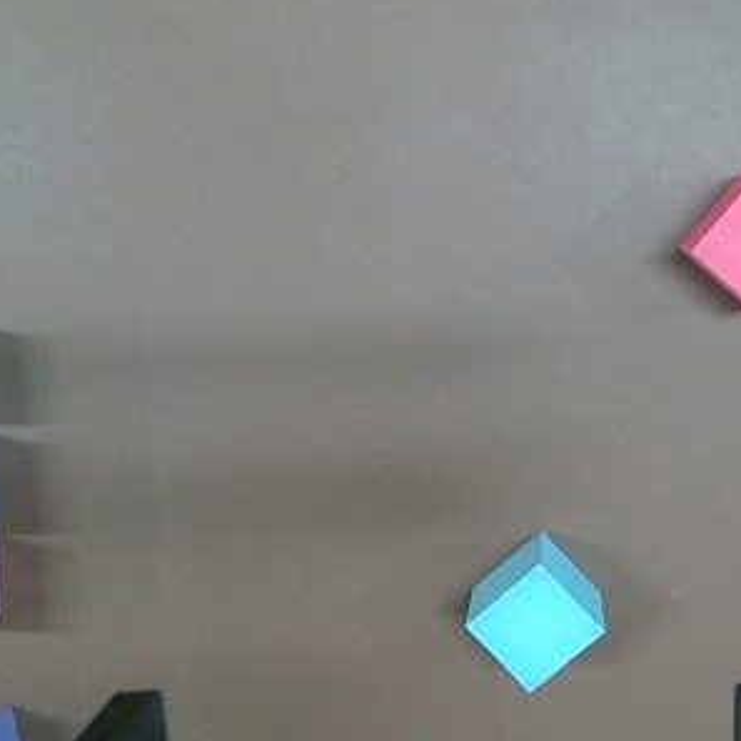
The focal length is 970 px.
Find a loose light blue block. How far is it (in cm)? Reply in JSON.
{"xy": [537, 612], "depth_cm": 57.5}
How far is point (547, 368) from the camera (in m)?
0.613
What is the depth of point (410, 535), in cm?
63.2
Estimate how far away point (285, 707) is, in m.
0.652
